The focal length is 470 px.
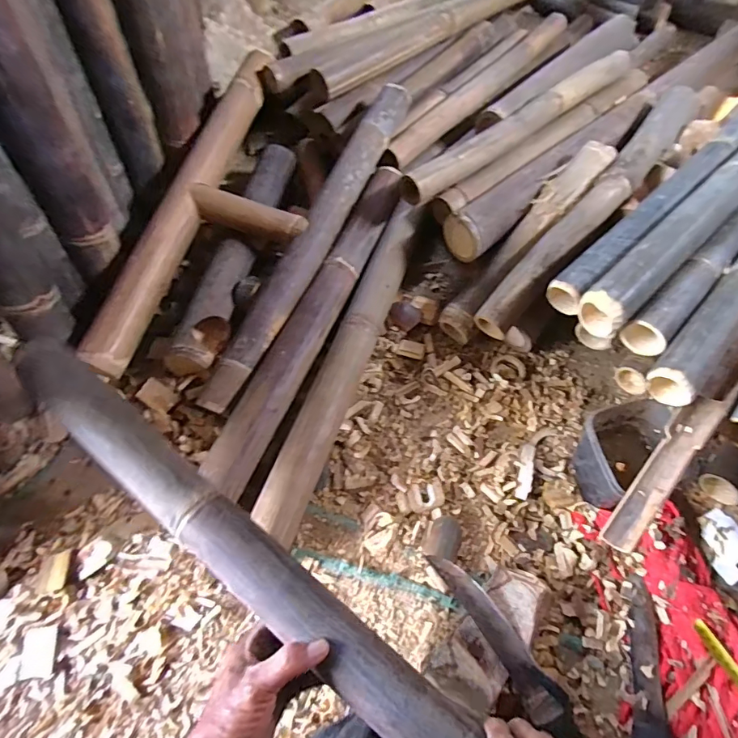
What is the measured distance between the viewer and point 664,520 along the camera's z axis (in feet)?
1.843

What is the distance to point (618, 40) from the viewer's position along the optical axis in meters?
1.010

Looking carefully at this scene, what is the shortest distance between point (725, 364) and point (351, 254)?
0.568m

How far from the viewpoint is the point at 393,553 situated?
1.961ft

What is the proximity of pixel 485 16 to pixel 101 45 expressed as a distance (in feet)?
2.405

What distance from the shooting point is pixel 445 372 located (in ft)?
2.405

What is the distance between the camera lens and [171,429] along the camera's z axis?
701mm

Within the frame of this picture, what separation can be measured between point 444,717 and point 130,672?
0.365m

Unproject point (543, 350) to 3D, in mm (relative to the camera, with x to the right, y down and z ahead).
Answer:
(288, -29, 737)

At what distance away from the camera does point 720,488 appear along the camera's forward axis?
1.922 feet

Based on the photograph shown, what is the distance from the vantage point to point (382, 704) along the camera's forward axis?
0.397 m

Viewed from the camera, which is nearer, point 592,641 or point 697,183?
point 592,641

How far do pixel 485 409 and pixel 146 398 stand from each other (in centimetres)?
48.7

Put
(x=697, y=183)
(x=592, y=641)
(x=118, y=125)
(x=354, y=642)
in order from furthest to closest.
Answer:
(x=118, y=125)
(x=697, y=183)
(x=592, y=641)
(x=354, y=642)

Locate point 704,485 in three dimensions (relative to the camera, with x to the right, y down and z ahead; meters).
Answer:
(0.472, 0.165, 0.596)

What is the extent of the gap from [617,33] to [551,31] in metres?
0.152

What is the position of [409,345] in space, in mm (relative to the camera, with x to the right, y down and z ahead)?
(71, -36, 756)

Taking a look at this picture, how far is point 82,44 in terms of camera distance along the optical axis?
73.4 centimetres

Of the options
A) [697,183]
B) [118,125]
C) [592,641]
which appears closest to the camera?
[592,641]

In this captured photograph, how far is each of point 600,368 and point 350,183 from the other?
0.510m

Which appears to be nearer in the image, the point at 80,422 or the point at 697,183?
the point at 80,422

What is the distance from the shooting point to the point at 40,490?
68.4 cm
